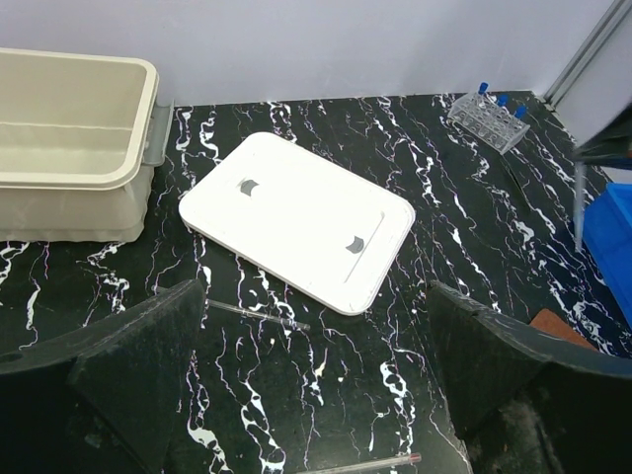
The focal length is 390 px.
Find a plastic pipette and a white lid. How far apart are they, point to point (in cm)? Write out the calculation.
Plastic pipette: pixel (409, 458), depth ≈ 40.5 cm
White lid: pixel (290, 211), depth ≈ 56.3 cm
Gap across the image ≈ 30.6 cm
Depth gap = 56.3 − 40.5 = 15.8 cm
Distance = √(gap across the image² + depth gap²) = √(30.6² + 15.8²) = 34.4 cm
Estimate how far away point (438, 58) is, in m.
0.729
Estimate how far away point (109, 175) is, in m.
0.383
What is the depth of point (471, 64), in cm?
76.4
